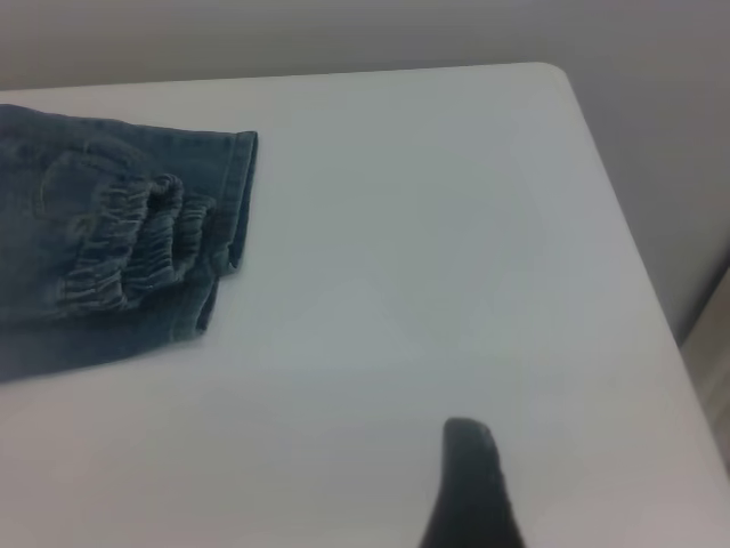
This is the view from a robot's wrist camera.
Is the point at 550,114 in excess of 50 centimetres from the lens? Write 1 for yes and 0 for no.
1

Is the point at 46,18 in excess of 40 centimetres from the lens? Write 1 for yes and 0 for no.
1

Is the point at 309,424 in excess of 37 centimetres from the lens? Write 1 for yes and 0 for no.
1

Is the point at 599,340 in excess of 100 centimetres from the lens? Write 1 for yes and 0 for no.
0

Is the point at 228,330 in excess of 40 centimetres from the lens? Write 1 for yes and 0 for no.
1

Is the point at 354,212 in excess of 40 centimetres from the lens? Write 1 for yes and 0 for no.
1

